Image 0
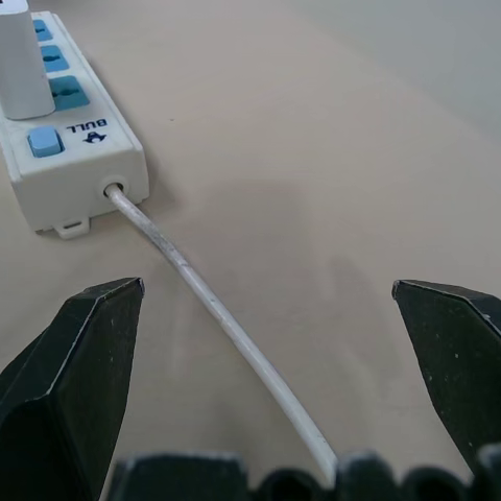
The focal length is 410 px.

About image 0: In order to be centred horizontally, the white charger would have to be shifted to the right.
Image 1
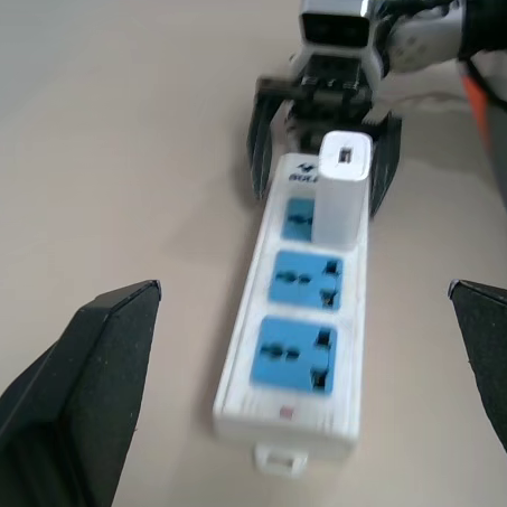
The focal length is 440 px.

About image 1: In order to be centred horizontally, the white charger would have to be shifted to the left.
